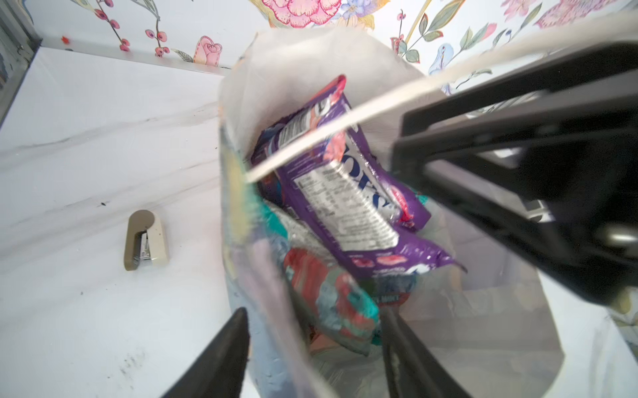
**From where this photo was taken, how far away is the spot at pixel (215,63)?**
roughly 476 mm

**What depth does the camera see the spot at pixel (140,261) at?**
roughly 274 mm

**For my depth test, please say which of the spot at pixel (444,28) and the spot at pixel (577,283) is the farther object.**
the spot at pixel (444,28)

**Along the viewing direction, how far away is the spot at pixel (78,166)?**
roughly 300 mm

